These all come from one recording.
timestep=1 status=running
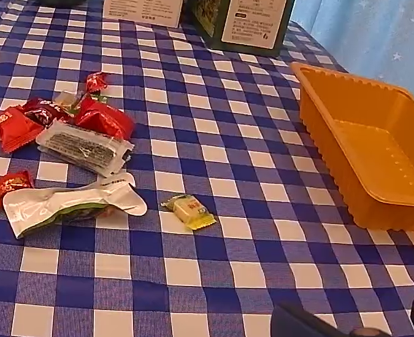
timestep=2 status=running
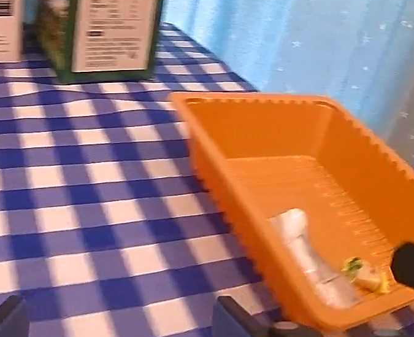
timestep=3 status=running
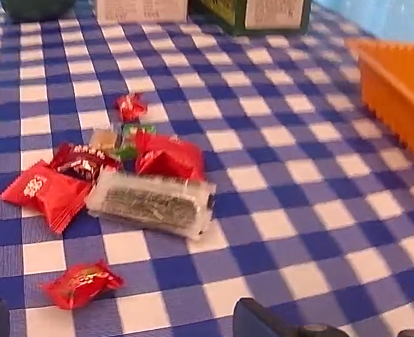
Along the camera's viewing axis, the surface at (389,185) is 0.396 meters out.
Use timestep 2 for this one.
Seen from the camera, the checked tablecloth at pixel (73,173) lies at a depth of 0.392 meters.
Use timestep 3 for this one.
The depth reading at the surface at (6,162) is 0.355 meters.
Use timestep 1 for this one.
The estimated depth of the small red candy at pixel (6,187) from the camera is 0.353 meters.
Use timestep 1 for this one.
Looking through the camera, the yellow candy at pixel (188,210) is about 0.396 meters away.
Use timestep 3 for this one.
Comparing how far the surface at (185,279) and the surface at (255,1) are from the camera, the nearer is the surface at (185,279).
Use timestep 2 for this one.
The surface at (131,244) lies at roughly 0.342 meters from the camera.
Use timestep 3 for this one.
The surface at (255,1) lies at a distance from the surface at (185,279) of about 0.432 meters.
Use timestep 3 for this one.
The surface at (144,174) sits 0.334 meters from the camera.
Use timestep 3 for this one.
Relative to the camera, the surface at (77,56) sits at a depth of 0.522 meters.
